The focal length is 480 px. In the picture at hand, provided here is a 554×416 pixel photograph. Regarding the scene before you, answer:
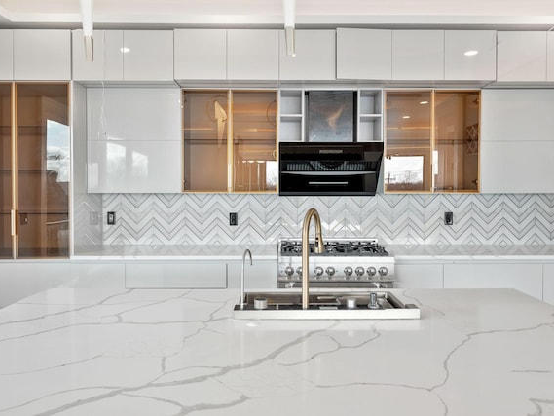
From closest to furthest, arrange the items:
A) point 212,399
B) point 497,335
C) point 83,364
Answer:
point 212,399
point 83,364
point 497,335

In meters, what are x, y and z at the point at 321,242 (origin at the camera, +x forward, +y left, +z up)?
(1.62, -0.15, -0.12)

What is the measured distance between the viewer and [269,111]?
3536mm

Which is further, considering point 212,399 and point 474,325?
point 474,325

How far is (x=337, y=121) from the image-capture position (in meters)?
3.50

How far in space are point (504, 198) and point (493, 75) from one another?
1.05 metres

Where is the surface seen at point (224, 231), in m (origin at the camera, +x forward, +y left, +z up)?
(3.85, 0.42, -0.19)

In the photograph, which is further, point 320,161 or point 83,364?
point 320,161

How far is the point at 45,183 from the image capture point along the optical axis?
331 cm

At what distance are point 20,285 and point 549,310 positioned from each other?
3123 millimetres

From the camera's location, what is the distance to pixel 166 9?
11.5ft

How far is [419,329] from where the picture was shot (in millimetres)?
1400

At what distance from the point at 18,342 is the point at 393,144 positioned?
9.25 feet

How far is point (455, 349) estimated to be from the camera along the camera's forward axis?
1.22 meters

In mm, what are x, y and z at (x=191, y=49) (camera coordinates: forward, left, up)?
(3300, 589, 1093)

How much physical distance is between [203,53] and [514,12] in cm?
229

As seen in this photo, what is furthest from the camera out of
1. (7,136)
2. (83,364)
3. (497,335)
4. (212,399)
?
(7,136)

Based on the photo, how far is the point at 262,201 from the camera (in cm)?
384

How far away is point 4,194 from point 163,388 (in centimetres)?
286

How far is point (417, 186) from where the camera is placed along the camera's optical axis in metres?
3.49

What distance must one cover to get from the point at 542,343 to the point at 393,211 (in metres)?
2.60

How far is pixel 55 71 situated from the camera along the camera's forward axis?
10.8 feet

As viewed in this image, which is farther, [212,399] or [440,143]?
[440,143]
